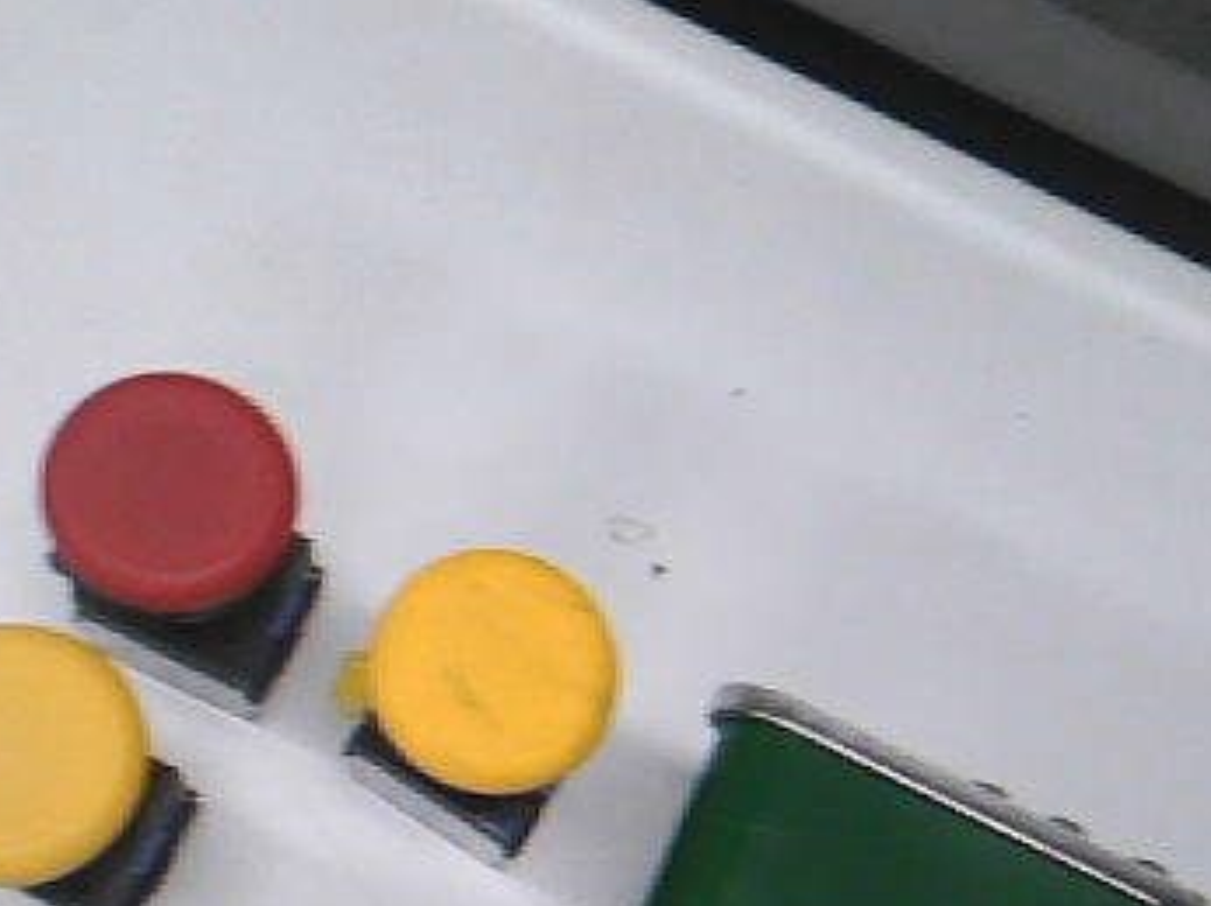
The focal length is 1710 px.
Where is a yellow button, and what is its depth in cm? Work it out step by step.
Position in the image: (12, 732)
Edges: (10, 627), (10, 883)
Apparent size = 883 − 627 = 256 px
Actual size ≈ 3.7 cm
Distance from the camera = focal length × actual size ÷ apparent size = 1710 × 3.7 ÷ 256 = 24.7 cm
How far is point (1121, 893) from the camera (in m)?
0.270
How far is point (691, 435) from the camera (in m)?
0.357
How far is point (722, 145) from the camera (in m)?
0.378
